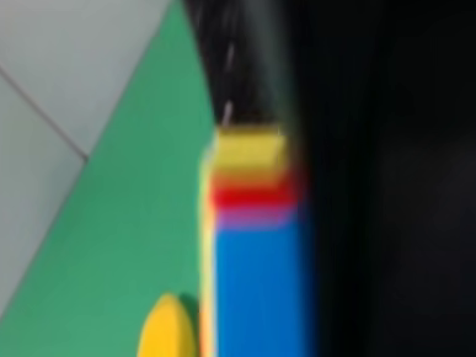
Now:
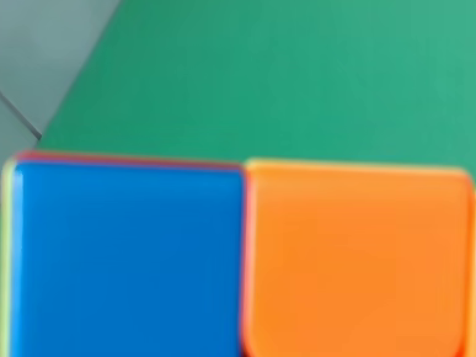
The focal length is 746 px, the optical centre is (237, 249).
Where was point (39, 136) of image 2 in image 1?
[85, 158]
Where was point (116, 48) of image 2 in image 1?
[154, 72]
